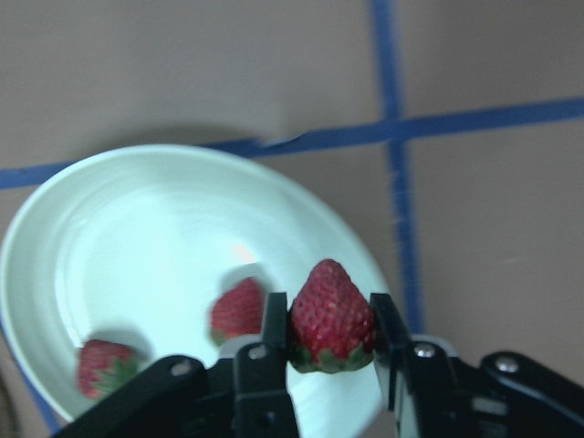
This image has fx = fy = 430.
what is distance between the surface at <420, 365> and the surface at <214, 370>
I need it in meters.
0.052 m

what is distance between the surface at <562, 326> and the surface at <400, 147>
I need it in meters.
0.132 m

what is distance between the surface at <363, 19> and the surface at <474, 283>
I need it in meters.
0.138 m

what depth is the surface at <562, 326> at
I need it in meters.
0.224 m

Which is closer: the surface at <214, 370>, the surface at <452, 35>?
The surface at <214, 370>

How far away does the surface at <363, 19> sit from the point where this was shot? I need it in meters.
0.178 m

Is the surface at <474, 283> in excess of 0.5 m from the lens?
Nope

